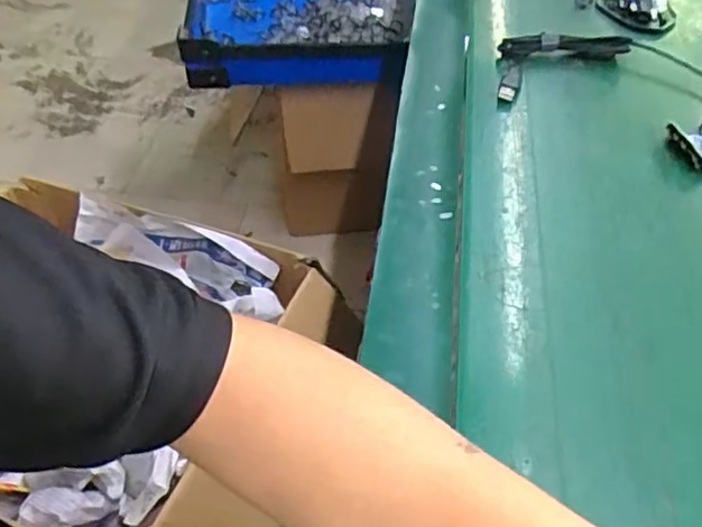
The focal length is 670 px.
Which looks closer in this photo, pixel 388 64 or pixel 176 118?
pixel 388 64

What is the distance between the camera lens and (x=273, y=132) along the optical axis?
1762 millimetres

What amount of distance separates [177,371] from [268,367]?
0.117 ft

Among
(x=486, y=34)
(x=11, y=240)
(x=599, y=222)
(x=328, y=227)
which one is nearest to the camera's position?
(x=11, y=240)

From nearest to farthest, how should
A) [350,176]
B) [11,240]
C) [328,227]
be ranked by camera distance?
[11,240], [350,176], [328,227]

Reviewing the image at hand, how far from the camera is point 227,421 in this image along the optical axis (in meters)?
0.282

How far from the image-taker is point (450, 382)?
0.360 m

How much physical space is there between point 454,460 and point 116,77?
183.9 cm

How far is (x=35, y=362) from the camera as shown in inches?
9.66

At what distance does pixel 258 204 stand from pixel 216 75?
1.586ft

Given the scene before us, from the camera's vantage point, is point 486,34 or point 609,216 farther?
point 486,34

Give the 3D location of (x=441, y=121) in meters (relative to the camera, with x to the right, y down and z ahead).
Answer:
(0.071, -0.111, 0.523)

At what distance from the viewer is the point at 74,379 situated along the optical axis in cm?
25.5

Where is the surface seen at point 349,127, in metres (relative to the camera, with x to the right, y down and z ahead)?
(-0.001, -0.251, 1.247)

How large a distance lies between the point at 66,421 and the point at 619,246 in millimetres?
327

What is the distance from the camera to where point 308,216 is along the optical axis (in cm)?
152.7

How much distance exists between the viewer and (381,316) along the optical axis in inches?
15.22

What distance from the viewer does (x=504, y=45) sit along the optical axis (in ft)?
1.908

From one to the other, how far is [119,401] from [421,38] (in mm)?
455

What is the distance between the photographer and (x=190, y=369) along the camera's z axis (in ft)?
0.924

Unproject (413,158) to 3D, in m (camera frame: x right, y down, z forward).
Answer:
(0.046, -0.076, 0.487)

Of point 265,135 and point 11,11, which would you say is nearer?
point 265,135

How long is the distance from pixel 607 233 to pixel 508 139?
4.63 inches
